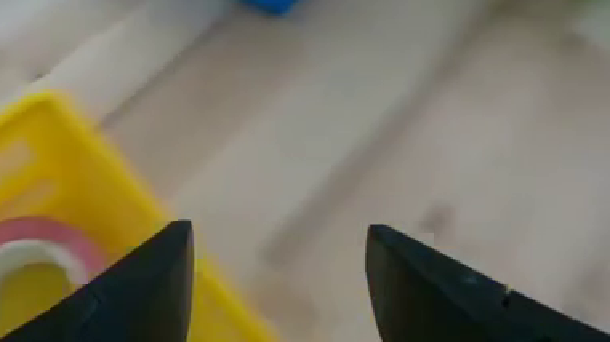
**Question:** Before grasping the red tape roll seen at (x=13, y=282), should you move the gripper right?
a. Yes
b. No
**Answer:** b.

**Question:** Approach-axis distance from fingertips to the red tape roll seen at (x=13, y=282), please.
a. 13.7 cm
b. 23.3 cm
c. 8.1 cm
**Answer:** c.

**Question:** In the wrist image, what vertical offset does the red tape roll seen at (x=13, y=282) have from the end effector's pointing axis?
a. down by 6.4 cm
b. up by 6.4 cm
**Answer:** a.

